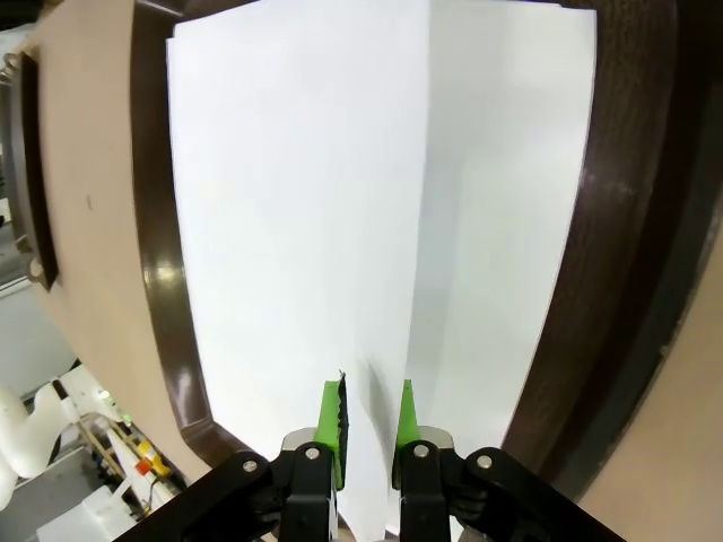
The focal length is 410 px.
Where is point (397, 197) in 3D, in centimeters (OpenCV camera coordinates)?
(1.3, -3.4, 16.2)

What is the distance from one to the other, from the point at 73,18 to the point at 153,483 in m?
1.165

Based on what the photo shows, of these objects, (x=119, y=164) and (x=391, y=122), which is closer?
(x=391, y=122)

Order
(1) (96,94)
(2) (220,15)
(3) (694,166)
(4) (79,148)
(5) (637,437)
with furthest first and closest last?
(4) (79,148)
(1) (96,94)
(2) (220,15)
(5) (637,437)
(3) (694,166)

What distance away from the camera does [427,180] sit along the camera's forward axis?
0.153 m

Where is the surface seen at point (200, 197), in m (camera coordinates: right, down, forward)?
(-0.101, -0.052, 0.234)

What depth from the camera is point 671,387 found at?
12.1cm

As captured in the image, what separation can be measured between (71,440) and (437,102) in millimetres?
4336

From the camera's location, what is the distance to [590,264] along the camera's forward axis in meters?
0.127

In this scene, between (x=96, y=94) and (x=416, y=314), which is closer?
(x=416, y=314)

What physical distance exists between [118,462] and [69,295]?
2.864 meters

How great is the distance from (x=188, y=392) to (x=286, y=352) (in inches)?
5.32

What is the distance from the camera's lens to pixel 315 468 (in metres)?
0.092

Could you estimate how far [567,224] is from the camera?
129 mm

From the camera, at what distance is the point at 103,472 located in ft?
9.386

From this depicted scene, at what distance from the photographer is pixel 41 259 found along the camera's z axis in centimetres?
49.1

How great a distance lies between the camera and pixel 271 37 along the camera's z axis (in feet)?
0.549

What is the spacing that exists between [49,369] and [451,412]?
5.123 m

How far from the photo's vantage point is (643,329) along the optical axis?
0.394 ft

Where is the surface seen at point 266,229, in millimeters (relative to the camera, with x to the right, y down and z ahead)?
(-52, -28, 212)

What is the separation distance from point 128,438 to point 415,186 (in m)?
1.330

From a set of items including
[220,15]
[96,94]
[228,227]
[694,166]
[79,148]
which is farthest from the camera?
[79,148]

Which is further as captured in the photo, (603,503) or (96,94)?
(96,94)
